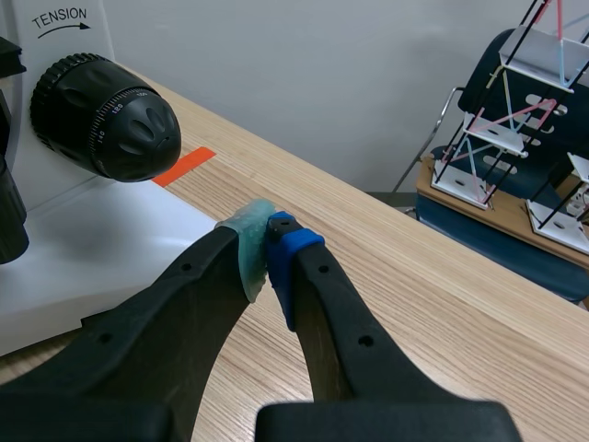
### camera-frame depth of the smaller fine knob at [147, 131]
16.8 centimeters

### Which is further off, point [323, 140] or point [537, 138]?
point [323, 140]

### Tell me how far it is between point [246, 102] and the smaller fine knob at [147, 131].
95.6 centimeters

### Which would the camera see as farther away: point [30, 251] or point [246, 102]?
point [246, 102]

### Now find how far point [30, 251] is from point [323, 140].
109.5 centimeters

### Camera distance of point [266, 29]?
92.0 centimeters

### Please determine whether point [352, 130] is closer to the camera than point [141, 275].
no

